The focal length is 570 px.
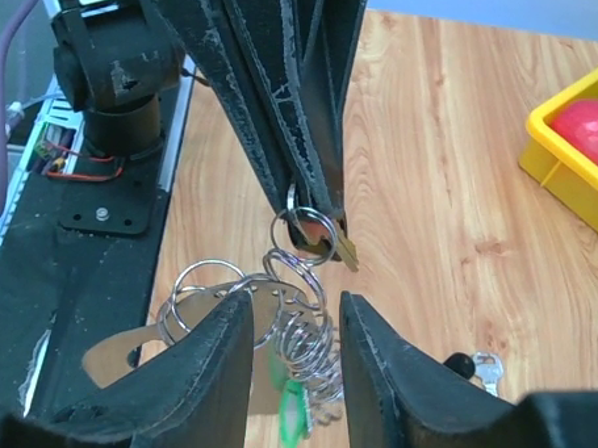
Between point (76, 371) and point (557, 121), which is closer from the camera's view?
point (76, 371)

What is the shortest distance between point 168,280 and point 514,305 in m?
0.284

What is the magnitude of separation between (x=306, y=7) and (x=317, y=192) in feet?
0.145

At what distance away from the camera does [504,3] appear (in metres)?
0.712

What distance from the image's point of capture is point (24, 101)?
0.521 meters

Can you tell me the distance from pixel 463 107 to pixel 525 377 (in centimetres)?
29.3

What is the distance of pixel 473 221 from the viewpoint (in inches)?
20.19

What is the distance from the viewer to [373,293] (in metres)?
0.458

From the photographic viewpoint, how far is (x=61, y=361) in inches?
15.40

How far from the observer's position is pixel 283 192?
0.145 meters

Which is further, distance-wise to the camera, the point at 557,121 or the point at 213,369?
the point at 557,121

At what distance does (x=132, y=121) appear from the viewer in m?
0.452

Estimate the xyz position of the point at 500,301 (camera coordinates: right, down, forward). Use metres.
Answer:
(0.168, 0.065, 0.468)

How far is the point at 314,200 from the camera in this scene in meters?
0.144

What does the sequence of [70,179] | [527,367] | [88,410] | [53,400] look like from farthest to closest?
[70,179] → [527,367] → [53,400] → [88,410]

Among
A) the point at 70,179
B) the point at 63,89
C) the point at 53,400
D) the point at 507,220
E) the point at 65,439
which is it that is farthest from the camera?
the point at 507,220

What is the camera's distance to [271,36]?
121 mm

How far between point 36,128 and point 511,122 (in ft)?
1.534

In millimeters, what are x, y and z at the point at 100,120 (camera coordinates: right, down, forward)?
(-156, -81, 445)

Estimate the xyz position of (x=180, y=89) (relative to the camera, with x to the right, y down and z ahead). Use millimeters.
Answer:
(-115, -130, 553)

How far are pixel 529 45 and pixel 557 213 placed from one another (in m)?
0.248

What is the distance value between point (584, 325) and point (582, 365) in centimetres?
3.8

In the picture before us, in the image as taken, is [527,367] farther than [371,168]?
No
